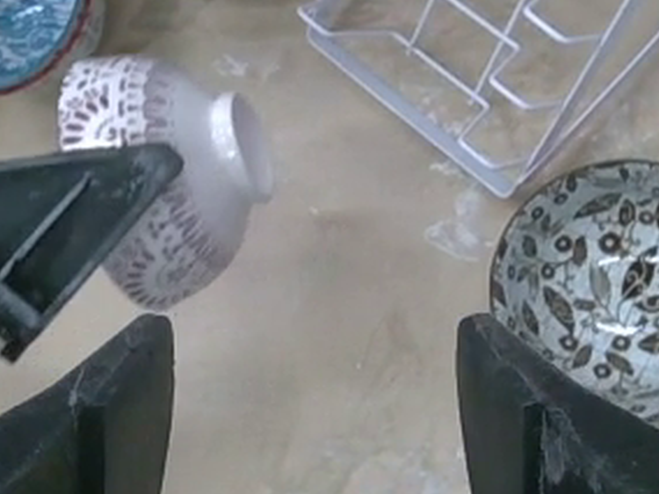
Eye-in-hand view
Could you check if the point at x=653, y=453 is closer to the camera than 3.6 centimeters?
no
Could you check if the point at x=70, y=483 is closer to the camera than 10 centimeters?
yes
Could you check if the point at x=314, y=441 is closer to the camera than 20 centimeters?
no
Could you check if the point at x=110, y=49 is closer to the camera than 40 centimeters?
no
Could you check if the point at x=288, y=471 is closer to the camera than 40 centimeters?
no
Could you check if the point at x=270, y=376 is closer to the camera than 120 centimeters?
yes
